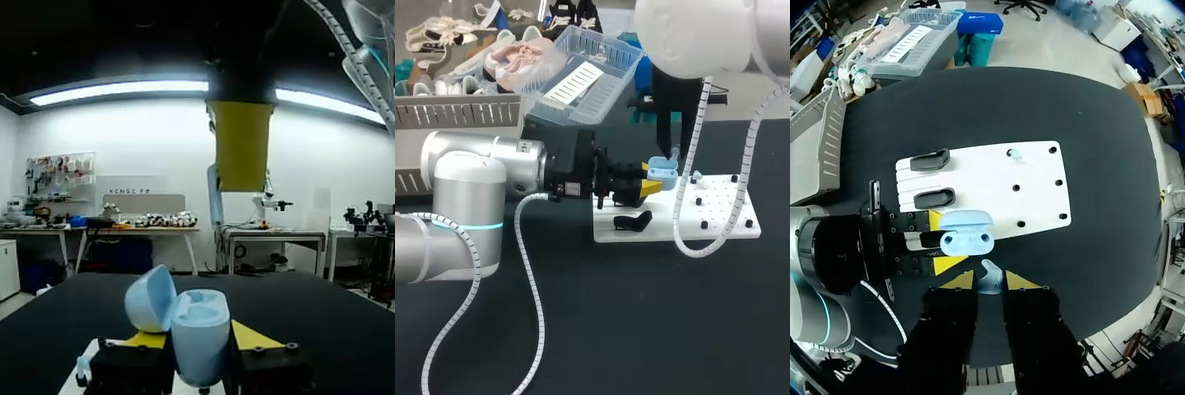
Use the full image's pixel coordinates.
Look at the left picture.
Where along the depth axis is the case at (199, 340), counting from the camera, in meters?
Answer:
0.08 metres or so.
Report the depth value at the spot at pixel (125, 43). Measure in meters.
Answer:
The depth is 2.73 metres.
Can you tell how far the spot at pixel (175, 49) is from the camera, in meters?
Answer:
Looks like 2.79 metres.
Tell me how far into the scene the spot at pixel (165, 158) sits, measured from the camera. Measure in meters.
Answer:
Roughly 3.14 metres from the viewpoint.
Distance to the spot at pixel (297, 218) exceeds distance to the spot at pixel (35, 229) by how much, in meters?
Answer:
Estimated 0.71 metres.
